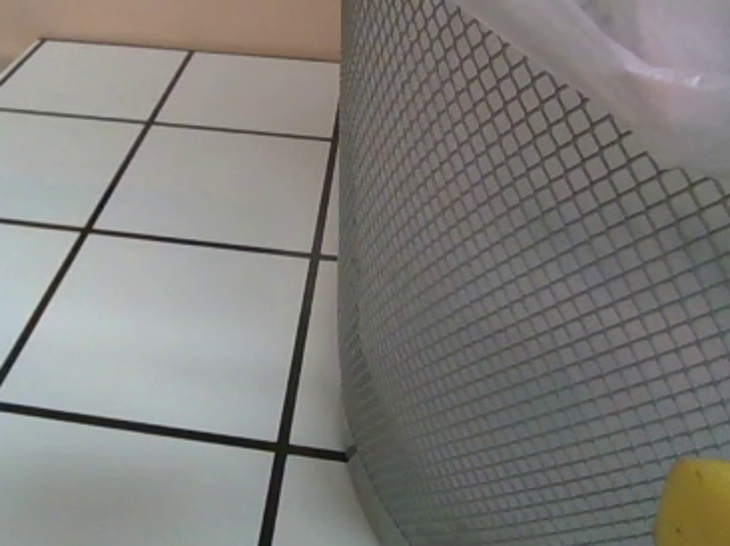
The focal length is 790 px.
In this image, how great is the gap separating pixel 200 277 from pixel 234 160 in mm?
93

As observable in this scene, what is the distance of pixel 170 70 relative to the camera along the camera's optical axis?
0.459 metres

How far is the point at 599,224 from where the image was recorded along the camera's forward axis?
5.09 inches

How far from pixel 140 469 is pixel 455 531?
3.90 inches

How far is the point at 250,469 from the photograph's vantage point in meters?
0.242

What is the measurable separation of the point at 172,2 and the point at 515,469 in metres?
0.393

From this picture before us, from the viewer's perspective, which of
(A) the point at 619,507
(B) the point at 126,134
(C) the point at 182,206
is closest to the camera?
(A) the point at 619,507

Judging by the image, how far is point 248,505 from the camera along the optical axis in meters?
0.232

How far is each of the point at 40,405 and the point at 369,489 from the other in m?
0.111

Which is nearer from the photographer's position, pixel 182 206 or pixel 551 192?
pixel 551 192

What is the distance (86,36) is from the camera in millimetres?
483

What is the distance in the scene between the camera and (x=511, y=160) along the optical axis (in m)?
0.132

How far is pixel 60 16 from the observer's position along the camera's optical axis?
0.474 m

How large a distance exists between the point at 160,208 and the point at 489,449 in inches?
8.63

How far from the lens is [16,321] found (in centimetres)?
28.0

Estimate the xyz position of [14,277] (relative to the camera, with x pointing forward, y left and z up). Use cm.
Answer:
(29.9, 13.9, -0.2)

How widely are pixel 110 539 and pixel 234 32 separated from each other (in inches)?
13.61

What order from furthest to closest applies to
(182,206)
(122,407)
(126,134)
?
(126,134)
(182,206)
(122,407)

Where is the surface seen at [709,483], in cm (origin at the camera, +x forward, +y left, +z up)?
(9.3, -3.7, -2.3)

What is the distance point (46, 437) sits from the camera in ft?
0.795

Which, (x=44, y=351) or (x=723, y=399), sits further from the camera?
(x=44, y=351)

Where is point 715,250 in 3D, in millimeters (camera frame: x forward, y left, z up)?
(121, -50, 4)

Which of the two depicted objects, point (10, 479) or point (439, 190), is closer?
point (439, 190)
